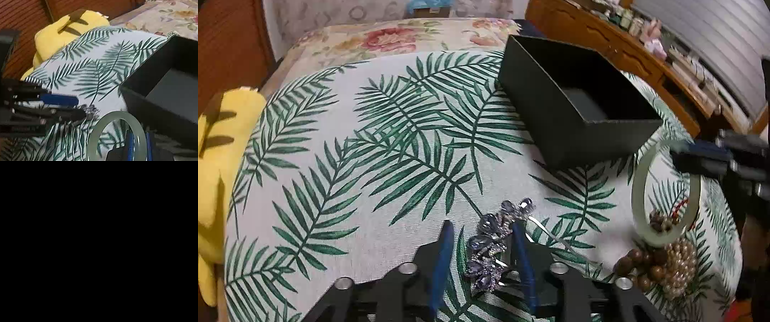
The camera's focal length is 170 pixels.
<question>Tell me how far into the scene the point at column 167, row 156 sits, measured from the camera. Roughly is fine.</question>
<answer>The depth is 84 millimetres.</answer>
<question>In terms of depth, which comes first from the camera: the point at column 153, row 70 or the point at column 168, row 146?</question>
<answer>Should be the point at column 168, row 146.</answer>
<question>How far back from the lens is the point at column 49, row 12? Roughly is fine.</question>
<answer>I'd say 873 millimetres.</answer>
